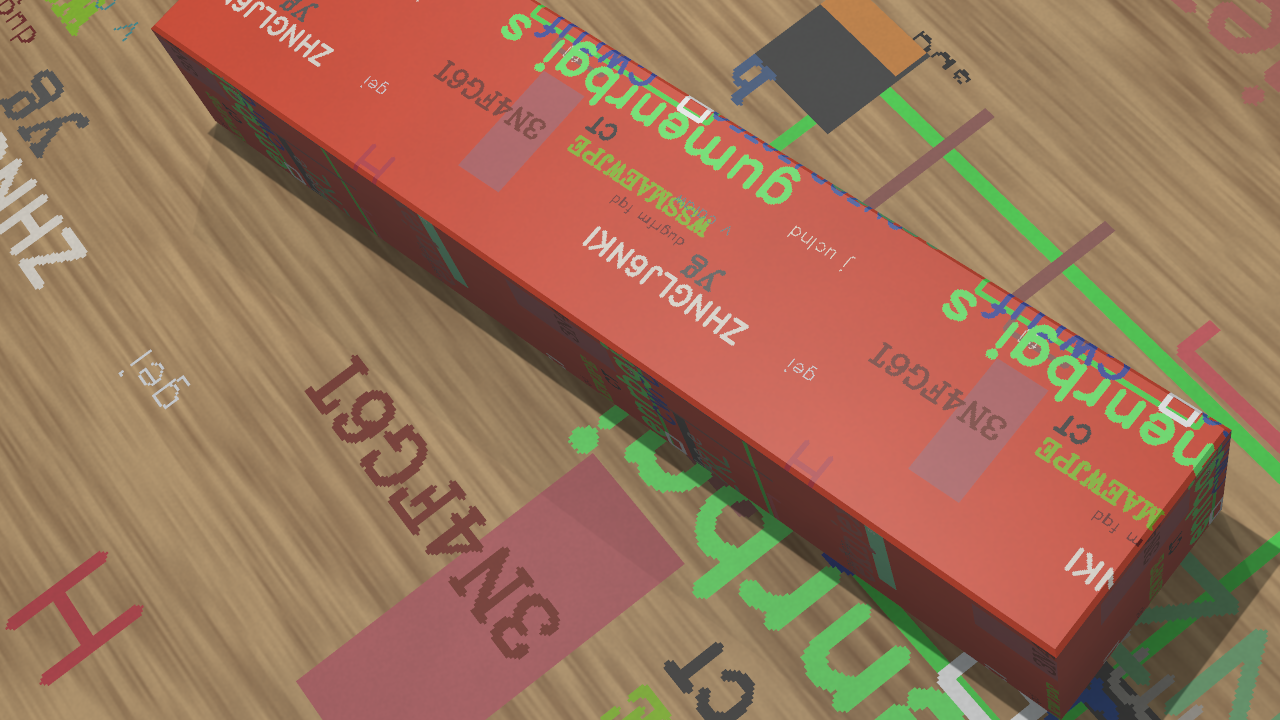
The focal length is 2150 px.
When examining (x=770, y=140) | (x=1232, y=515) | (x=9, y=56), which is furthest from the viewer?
(x=9, y=56)

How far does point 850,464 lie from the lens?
334 mm

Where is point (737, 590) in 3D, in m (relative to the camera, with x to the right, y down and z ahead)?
(0.017, 0.039, 0.365)

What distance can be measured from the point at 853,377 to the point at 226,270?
13.6 centimetres

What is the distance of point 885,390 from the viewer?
33.8 cm

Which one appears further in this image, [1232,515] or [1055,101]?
[1055,101]

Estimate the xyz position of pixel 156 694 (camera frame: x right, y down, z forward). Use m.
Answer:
(-0.085, 0.059, 0.378)

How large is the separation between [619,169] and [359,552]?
0.272ft

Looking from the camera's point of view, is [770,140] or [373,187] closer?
[373,187]

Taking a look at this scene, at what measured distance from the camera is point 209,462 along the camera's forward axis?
39.6cm

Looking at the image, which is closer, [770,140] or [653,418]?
[653,418]

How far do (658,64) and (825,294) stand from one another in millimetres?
86

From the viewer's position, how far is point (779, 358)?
0.344 meters

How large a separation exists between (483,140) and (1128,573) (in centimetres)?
13.3

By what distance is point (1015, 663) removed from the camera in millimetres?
335

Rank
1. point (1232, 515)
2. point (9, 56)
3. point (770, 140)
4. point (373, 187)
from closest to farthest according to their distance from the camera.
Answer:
point (1232, 515) → point (373, 187) → point (770, 140) → point (9, 56)

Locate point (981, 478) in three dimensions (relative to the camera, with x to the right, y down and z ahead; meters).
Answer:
(0.052, 0.018, 0.329)

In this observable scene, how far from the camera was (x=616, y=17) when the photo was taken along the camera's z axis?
421mm

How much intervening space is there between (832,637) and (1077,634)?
52 mm

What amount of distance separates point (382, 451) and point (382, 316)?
1.09 inches

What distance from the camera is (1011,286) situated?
380 millimetres

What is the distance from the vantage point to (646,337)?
35.1 cm

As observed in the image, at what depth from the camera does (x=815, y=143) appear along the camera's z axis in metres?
0.400
